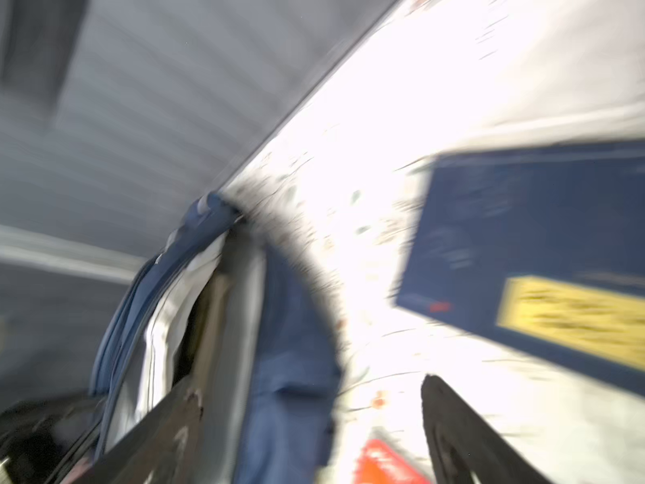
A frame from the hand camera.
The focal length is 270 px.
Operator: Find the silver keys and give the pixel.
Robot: I can't spot any silver keys.
Operator: I want to know how far the surface at column 608, row 114 is from the surface at column 621, row 135.
Robot: approx. 1.4 centimeters
Operator: Locate a flat navy booklet with one point.
Robot: column 568, row 230
Operator: What's the depth to the surface at column 286, row 413?
Robot: approx. 22.3 centimeters
